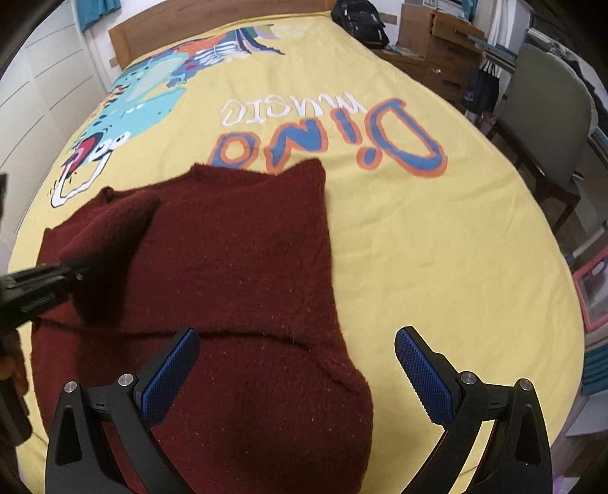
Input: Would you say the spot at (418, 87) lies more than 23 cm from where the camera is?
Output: yes
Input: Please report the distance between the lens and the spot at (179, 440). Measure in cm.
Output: Roughly 14.3 cm.
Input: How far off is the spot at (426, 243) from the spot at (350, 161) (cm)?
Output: About 13.9 cm.
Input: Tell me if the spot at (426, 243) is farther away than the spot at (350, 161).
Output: no
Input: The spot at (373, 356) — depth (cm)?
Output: Looks like 18.2 cm.
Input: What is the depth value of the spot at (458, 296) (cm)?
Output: The spot at (458, 296) sits about 19.7 cm away.
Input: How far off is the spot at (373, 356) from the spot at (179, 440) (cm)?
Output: That's roughly 19.2 cm.
